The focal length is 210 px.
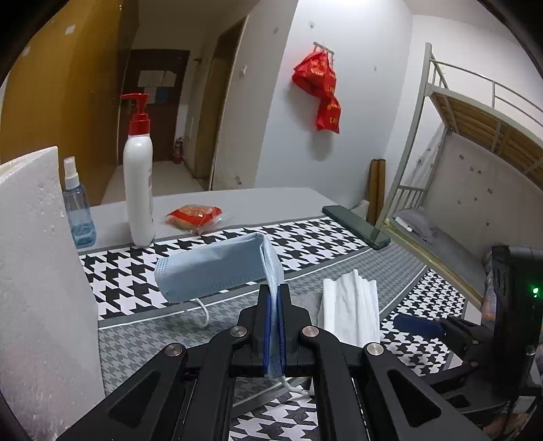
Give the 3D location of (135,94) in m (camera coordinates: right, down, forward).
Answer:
(-0.156, -0.160, 0.157)

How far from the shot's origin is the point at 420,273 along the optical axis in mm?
336

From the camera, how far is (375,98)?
1489 mm

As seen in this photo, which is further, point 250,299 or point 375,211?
point 375,211

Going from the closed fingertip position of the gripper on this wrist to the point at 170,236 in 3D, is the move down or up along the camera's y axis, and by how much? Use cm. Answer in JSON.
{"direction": "up", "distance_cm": 3.4}

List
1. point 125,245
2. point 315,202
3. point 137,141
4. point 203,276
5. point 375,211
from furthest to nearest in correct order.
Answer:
point 375,211
point 315,202
point 125,245
point 137,141
point 203,276

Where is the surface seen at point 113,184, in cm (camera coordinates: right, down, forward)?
(-207.0, -67.6, 206.0)

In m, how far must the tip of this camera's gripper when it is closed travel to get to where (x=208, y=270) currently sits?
0.05

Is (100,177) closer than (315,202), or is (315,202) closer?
(315,202)

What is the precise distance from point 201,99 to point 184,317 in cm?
285.3

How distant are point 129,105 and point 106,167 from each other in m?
1.32

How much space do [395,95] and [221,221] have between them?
2.42 metres

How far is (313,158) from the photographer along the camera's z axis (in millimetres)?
1516

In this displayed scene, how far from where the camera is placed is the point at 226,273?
144 mm

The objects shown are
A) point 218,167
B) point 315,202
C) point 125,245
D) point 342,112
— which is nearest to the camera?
point 125,245

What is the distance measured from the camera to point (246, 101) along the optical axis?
1329mm

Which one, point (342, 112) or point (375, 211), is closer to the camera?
point (342, 112)

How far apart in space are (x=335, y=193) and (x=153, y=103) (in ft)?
10.29

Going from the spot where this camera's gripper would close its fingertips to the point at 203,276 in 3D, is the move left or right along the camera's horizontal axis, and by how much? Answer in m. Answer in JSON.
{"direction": "left", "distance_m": 0.049}

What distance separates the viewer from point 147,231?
0.791 feet

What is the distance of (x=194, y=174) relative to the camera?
8.640 feet

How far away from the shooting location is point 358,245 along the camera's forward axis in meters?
0.38

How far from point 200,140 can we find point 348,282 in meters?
2.71

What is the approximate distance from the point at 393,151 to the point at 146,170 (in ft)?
8.12

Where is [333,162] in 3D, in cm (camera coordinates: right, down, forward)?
(51.4, -62.8, 165.8)

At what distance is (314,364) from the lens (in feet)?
0.21

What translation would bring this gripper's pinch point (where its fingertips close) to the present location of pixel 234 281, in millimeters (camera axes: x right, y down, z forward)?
(-28, -1, 19)
